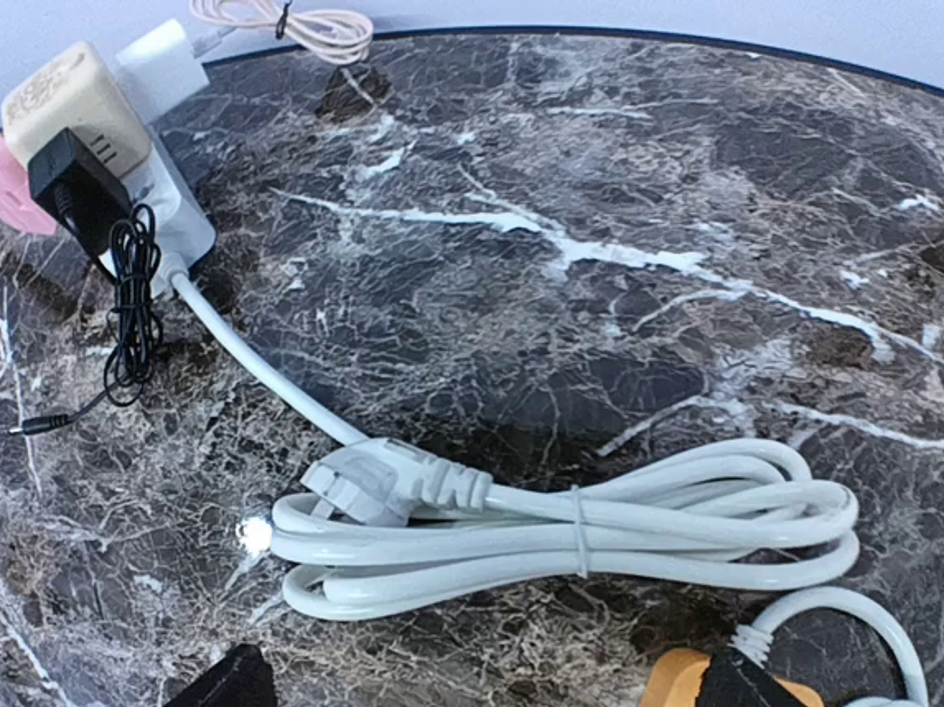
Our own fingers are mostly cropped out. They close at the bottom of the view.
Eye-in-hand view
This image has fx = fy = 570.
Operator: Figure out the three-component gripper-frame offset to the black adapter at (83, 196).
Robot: Head 16.8 centimeters left, 8.3 centimeters up and 13.7 centimeters forward.
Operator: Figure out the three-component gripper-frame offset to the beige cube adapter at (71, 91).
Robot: Head 18.2 centimeters left, 13.2 centimeters up and 15.2 centimeters forward.
